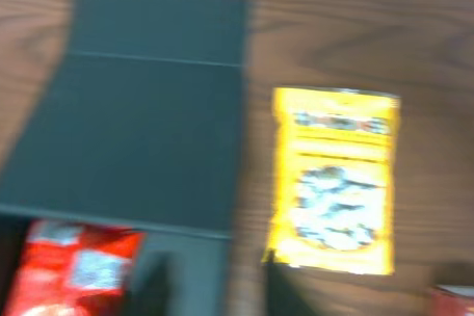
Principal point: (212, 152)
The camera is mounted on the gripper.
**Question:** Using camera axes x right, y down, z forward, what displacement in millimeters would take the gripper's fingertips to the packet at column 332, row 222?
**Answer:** (118, 34, 234)

